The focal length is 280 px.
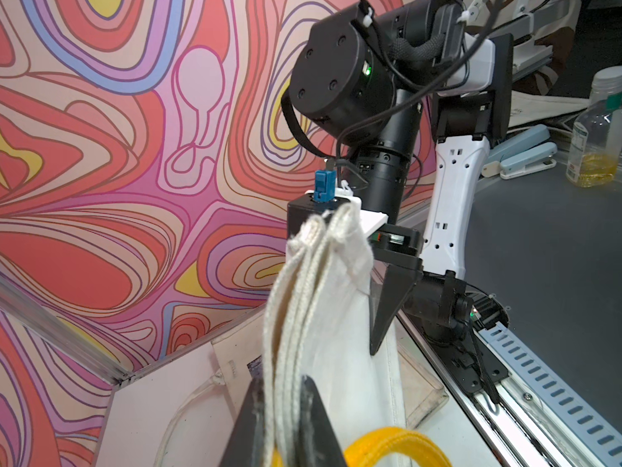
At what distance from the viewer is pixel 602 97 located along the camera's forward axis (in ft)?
1.876

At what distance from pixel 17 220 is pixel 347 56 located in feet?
2.244

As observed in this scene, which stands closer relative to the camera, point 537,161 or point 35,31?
point 35,31

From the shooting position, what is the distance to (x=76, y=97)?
0.437m

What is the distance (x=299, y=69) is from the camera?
215 mm

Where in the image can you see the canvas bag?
(344, 346)

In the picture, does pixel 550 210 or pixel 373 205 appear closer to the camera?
pixel 373 205

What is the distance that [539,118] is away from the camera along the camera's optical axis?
764 millimetres

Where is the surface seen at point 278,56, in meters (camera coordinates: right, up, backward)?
(-0.061, 0.302, -0.510)

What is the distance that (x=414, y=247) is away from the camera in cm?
22.8

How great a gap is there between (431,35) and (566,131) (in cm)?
68.7

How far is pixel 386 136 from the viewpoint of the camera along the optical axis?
0.247 metres

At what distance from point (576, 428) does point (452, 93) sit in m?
0.426

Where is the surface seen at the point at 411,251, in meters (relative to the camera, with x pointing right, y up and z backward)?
(0.076, -0.013, -0.229)

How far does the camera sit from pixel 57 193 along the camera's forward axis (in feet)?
1.624

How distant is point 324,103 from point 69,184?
1.839 feet

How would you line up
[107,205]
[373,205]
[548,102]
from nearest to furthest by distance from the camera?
[373,205] < [107,205] < [548,102]

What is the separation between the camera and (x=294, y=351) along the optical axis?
0.279 feet
